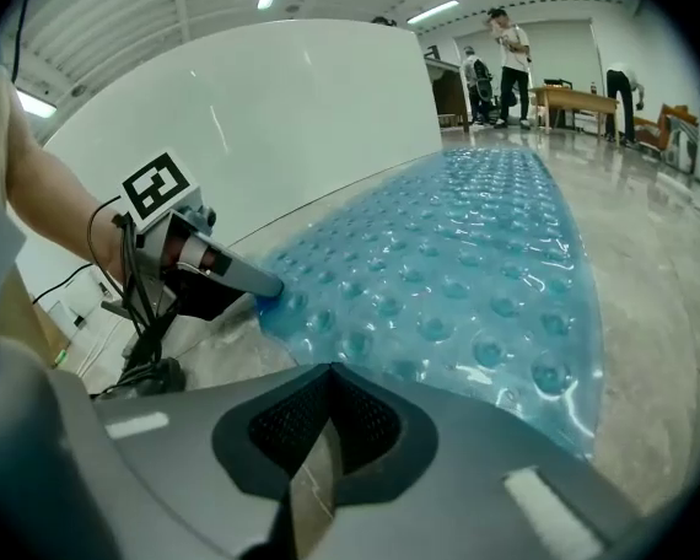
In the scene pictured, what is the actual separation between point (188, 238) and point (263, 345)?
0.125 m

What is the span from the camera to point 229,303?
18.8cm

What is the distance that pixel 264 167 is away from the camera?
0.420 meters

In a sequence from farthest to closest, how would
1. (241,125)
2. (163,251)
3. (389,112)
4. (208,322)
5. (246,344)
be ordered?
(389,112) → (241,125) → (208,322) → (246,344) → (163,251)

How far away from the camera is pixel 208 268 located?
0.459 feet

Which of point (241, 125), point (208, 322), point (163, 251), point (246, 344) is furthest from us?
point (241, 125)

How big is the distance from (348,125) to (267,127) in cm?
25.1

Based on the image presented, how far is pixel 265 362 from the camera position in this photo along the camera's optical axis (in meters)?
0.154

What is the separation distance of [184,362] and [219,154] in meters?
0.469

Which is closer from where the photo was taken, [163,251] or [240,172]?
[163,251]

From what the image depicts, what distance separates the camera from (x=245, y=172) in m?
0.398

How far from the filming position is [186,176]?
0.116 meters

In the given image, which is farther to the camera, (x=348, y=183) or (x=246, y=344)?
(x=348, y=183)

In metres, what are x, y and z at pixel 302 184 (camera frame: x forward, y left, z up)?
(0.496, 0.134, 0.279)

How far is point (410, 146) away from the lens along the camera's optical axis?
63.6 centimetres

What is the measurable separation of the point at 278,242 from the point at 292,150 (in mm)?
292

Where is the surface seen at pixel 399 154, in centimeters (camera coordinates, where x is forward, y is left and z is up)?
(62.6, -19.8, 47.8)

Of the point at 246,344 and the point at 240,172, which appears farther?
the point at 240,172

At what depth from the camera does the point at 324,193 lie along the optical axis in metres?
0.544

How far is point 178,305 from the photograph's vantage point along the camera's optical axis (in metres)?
0.155

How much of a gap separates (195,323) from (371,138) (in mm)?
704

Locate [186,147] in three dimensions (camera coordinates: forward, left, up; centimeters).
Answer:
(28.7, 38.4, 31.7)

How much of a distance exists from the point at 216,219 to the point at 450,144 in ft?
3.980
